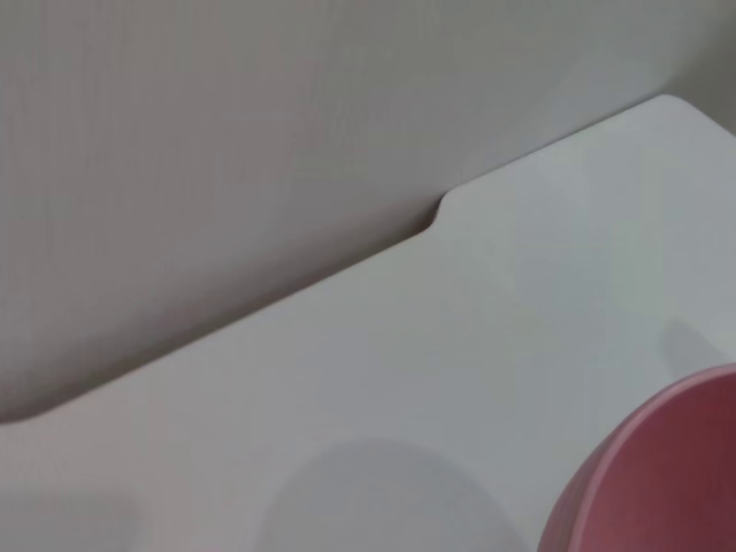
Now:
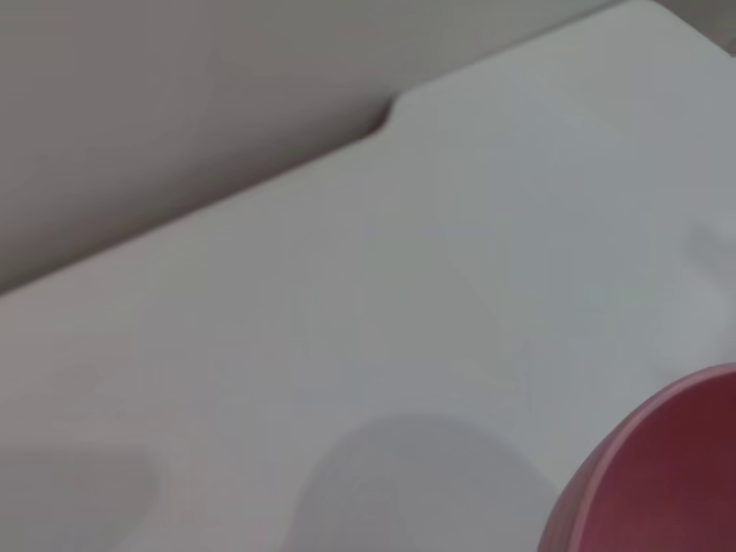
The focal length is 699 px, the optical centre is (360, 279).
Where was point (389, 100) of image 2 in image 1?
[439, 198]
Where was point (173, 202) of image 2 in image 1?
[248, 294]
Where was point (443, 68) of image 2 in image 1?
[486, 169]
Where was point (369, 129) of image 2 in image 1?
[420, 226]
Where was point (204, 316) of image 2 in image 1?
[278, 401]
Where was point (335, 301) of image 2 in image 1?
[392, 389]
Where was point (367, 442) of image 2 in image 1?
[423, 522]
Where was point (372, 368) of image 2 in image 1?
[426, 452]
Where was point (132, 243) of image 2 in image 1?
[217, 333]
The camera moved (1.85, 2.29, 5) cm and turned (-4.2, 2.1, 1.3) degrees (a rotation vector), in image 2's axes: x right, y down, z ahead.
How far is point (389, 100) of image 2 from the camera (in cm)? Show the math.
In image 1: (439, 198)
Lens distortion: small
Corrected for the turn = (439, 198) rotated by (4.2, -2.1, -1.3) degrees = (411, 144)
Parallax in y = 144 - 100 = 44 px
Pixels from centre = 144 - 279 = -135 px
Depth = (focal length * move down - pixels from centre * move ahead) / parallax = (699 * 2.29 - (-135) * 5) / 44 = (1600.71 - (-675)) / 44 = 2275.71 / 44 = 51.7 cm
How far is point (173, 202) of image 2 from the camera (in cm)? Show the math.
In image 1: (248, 294)
Lens distortion: small
Corrected for the turn = (248, 294) rotated by (4.2, -2.1, -1.3) degrees = (221, 246)
Parallax in x = 221 - 173 = 48 px
Pixels from centre = 221 - 360 = -139 px
Depth = (focal length * move right - pixels from centre * move ahead) / parallax = (699 * 1.85 - (-139) * 5) / 48 = (1293.15 - (-695)) / 48 = 1988.15 / 48 = 41.4 cm
